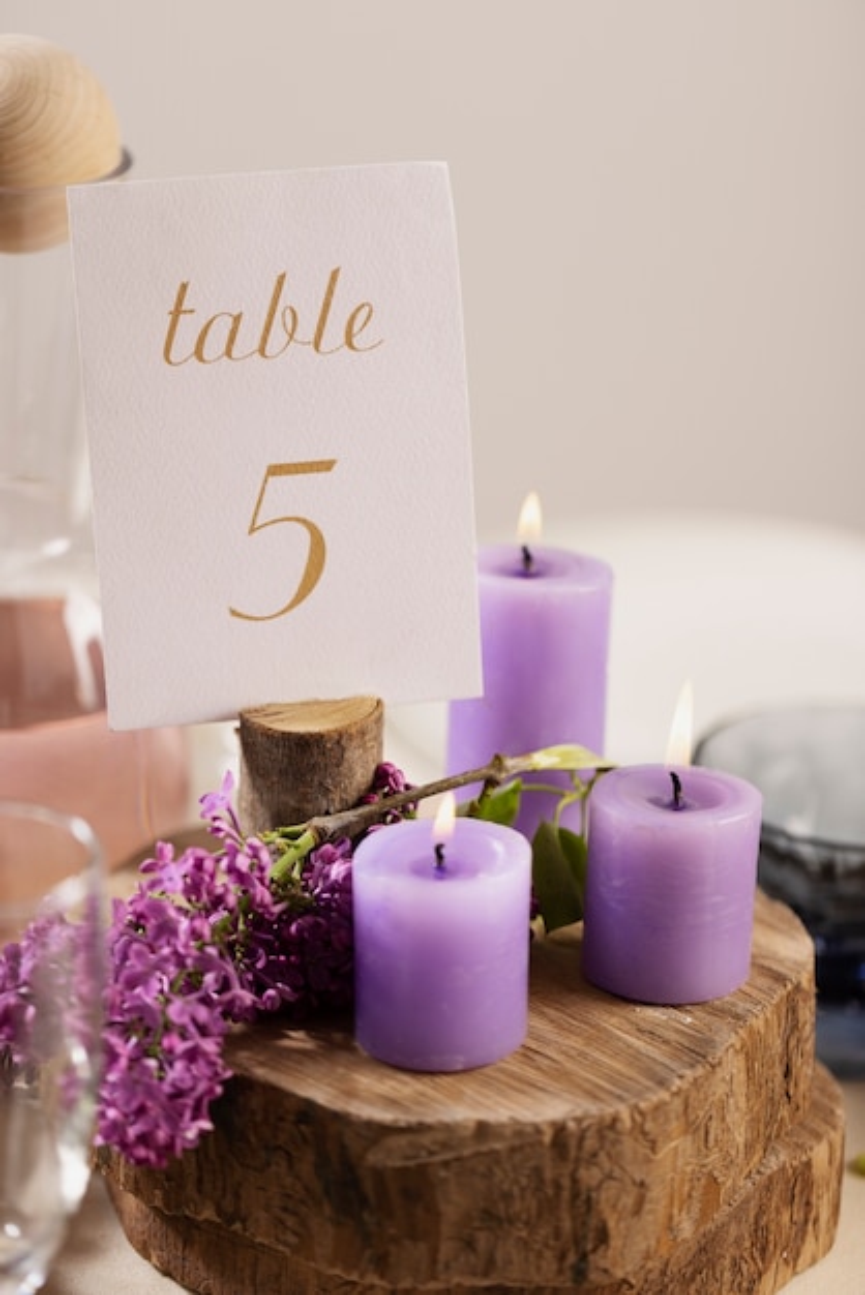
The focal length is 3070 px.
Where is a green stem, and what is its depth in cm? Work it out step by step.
Location: (408, 797)
Opposite edges: (263, 838), (599, 756)
Size in pixels = √((599 − 263)² + (838 − 756)²) = 346 px
Actual size ≈ 9.4 cm
Distance = focal length × actual size ÷ size in pixels = 3070 × 9.4 ÷ 346 = 83.4 cm
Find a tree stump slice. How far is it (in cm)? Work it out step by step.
Location: (307, 760)
Opposite edges: (239, 799), (383, 712)
Size in pixels = √((383 − 239)² + (799 − 712)²) = 168 px
Actual size ≈ 4.7 cm
Distance = focal length × actual size ÷ size in pixels = 3070 × 4.7 ÷ 168 = 85.9 cm
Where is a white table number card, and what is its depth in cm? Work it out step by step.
Location: (276, 437)
Opposite edges: (263, 176), (292, 698)
Size in pixels = √((292 − 263)² + (698 − 176)²) = 523 px
Actual size ≈ 14.3 cm
Distance = focal length × actual size ÷ size in pixels = 3070 × 14.3 ÷ 523 = 83.9 cm
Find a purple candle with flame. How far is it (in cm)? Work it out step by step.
Location: (534, 660)
Opposite edges: (518, 826), (534, 495)
Size in pixels = √((534 − 518)² + (826 − 495)²) = 331 px
Actual size ≈ 9.9 cm
Distance = focal length × actual size ÷ size in pixels = 3070 × 9.9 ÷ 331 = 91.8 cm
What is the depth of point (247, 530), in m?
0.845
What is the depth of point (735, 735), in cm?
100.2
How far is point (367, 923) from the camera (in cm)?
79.4
